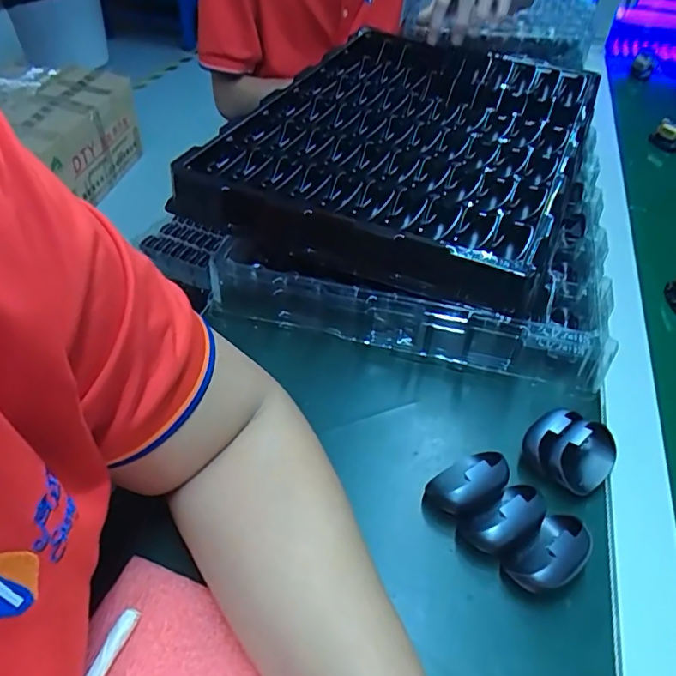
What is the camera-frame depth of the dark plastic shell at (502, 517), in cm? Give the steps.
Opposite edges: (468, 546), (538, 492)
Real span across the view ≈ 5.5 cm
Span in the image = √((538 - 468)² + (546 - 492)²) = 88 px
Focal length ≈ 550 px
Distance = focal length · real span / span in the image = 550 · 5.5 / 88 = 34.4 cm
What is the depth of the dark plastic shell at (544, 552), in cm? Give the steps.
Opposite edges: (582, 523), (521, 587)
Real span across the view ≈ 5.4 cm
Span in the image = √((582 - 521)² + (587 - 523)²) = 88 px
Distance = focal length · real span / span in the image = 550 · 5.4 / 88 = 33.8 cm
